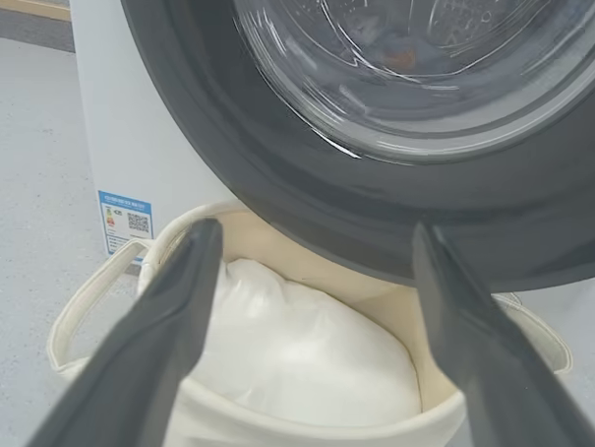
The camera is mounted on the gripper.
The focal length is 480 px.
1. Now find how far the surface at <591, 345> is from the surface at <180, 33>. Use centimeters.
70.7
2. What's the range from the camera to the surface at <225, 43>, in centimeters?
43.3
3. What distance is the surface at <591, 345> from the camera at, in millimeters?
711
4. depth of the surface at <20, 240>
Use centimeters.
76.1
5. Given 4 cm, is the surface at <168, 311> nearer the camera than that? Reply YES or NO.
NO.
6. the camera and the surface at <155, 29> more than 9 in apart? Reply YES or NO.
YES.
